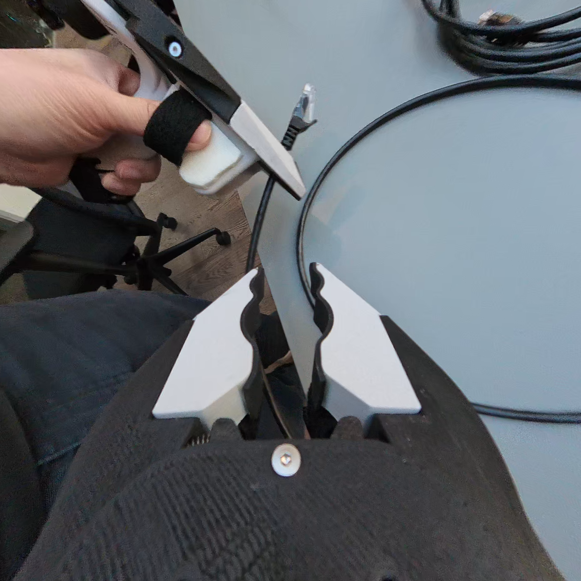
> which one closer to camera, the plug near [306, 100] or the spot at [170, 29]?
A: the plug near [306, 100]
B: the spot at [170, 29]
B
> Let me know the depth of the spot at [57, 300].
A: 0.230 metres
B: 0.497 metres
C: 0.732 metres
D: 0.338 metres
A
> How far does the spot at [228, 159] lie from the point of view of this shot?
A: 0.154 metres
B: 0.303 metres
A
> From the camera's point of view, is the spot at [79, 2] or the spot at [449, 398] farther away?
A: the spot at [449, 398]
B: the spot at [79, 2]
B
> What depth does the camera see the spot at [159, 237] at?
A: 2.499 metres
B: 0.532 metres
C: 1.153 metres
C
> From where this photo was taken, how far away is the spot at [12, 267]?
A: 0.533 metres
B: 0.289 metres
A
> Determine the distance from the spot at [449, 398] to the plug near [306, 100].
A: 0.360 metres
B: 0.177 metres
B
